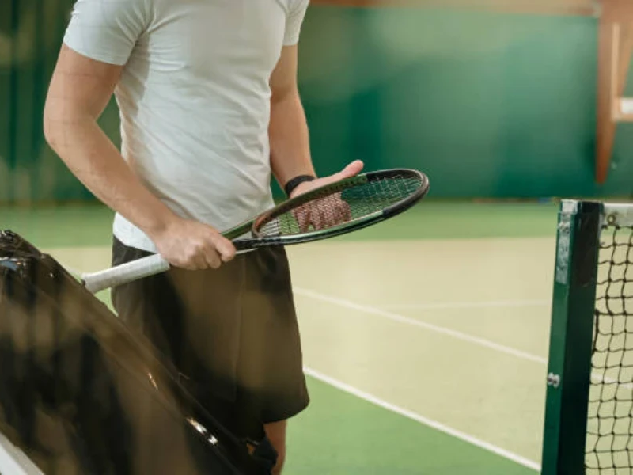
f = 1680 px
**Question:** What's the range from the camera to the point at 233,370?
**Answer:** Approximately 297 centimeters

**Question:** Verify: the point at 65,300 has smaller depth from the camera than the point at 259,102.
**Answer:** Yep

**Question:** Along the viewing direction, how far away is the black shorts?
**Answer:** Approximately 295 centimeters

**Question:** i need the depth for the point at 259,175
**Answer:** Approximately 292 centimeters

